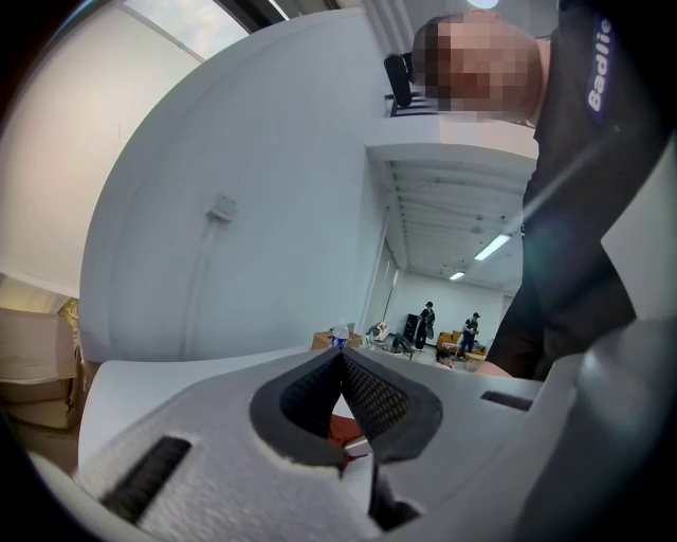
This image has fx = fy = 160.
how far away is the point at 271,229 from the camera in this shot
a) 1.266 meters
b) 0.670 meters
b)
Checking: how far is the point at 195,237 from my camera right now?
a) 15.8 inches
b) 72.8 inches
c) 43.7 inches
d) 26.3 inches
a)
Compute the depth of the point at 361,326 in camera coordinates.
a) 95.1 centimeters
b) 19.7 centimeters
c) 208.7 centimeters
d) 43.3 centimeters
c)
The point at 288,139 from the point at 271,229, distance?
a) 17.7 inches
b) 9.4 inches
a)
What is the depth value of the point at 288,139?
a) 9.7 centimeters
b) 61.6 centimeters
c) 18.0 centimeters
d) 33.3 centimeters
b)
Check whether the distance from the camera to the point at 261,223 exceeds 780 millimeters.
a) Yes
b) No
b)
